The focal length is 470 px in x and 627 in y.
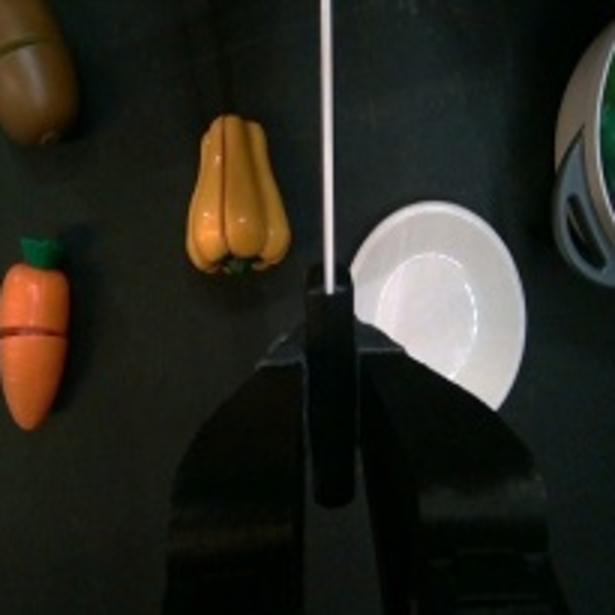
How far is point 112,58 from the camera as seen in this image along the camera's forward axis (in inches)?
10.11

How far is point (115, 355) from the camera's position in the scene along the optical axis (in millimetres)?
267

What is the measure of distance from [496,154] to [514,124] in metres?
0.015

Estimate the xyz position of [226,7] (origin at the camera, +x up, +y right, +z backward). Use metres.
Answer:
(0.124, -0.045, -0.253)

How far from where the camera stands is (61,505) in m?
0.273

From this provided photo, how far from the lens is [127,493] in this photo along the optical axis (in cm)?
27.2

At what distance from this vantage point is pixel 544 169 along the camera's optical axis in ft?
0.845

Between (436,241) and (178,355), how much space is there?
151 millimetres

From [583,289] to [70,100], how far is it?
288mm

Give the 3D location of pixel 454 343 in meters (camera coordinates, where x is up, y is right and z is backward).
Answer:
(-0.015, 0.081, -0.261)

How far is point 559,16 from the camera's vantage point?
24.9cm

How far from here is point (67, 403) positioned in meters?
0.269

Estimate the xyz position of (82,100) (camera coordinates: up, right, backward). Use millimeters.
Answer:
(87, -126, -258)

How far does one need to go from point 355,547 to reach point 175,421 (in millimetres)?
116

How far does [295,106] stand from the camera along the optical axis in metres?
0.257

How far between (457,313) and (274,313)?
0.333ft

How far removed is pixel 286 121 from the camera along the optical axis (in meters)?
0.258

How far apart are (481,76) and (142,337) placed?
0.216m
